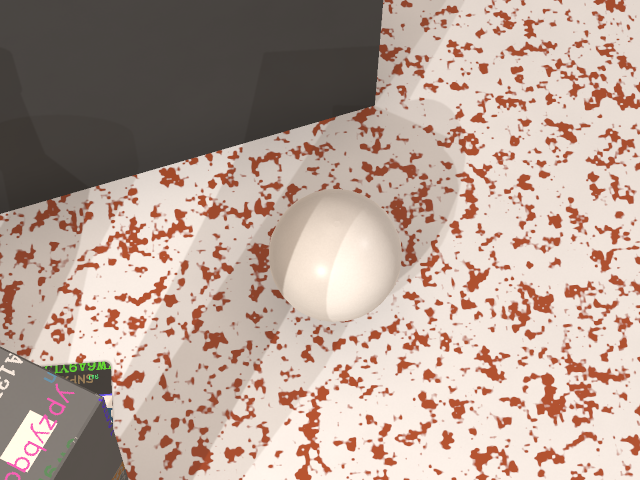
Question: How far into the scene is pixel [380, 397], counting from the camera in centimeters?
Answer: about 66.4 centimeters

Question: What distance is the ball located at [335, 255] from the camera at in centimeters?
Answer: about 63.5 centimeters

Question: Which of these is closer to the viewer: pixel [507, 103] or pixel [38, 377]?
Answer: pixel [38, 377]

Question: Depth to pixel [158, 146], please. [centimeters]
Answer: about 69.8 centimeters

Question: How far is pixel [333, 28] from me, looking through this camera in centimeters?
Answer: about 66.4 centimeters

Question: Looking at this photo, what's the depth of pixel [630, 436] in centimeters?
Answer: about 65.7 centimeters

